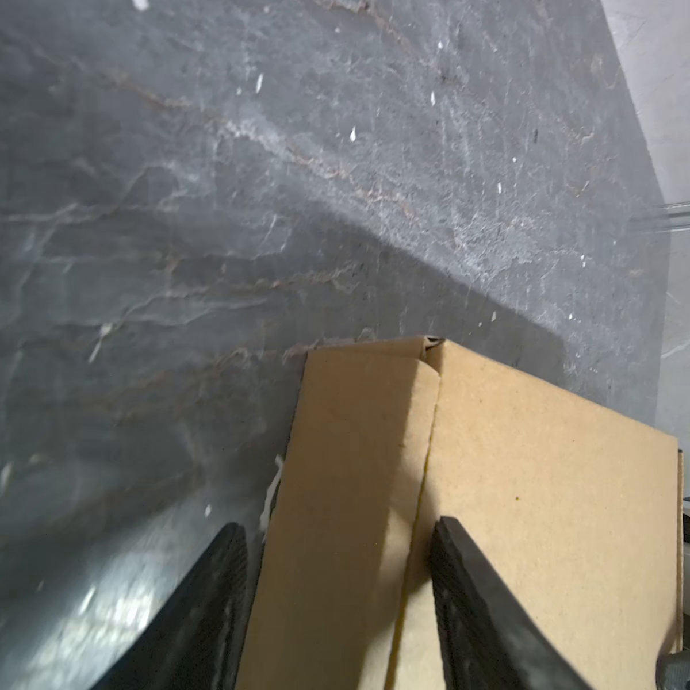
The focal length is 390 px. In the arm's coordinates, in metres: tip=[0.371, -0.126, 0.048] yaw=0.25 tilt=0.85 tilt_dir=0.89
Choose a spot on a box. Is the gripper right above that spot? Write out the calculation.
Box: pixel (426, 432)
Going straight down, the gripper lands at: (336, 550)
Gap right in the picture ~ 0.020 m
Gap up in the picture ~ 0.025 m
Picture right, in the arm's axes = (cos(yaw), sin(yaw)) = (cos(0.25), sin(0.25)) = (0.969, 0.247)
Picture up, in the arm's axes = (-sin(yaw), cos(yaw)) = (-0.247, 0.969)
Move = gap right * picture right + gap up * picture up = 0.020 * (0.969, 0.247) + 0.025 * (-0.247, 0.969) = (0.013, 0.029) m
Target = tip + move = (0.371, -0.126) + (0.013, 0.029) = (0.384, -0.097) m
Distance to move = sqrt(0.013**2 + 0.029**2) = 0.032 m
Lined up (within 0.02 m)? 0.032 >= 0.02, so no
